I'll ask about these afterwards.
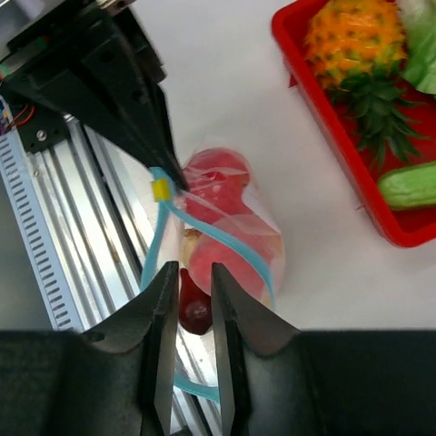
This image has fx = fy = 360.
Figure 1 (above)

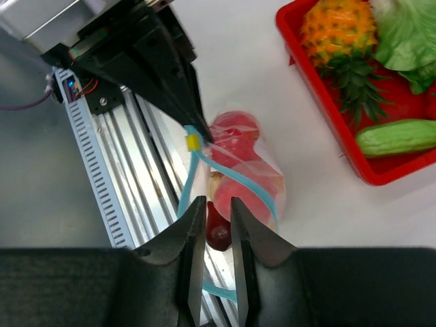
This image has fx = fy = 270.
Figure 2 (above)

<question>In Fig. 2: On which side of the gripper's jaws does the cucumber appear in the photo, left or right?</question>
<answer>Right</answer>
